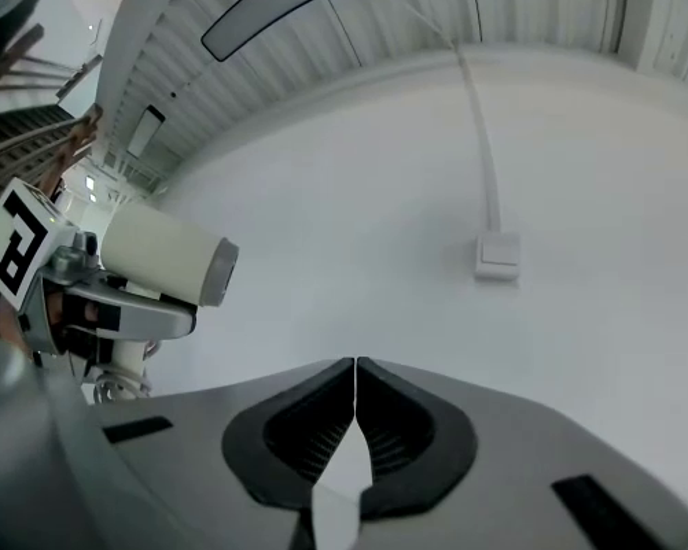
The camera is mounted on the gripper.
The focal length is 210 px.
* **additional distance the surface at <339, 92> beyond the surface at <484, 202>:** 48 centimetres
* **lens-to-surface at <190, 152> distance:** 219 centimetres
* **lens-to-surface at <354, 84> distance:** 85 centimetres
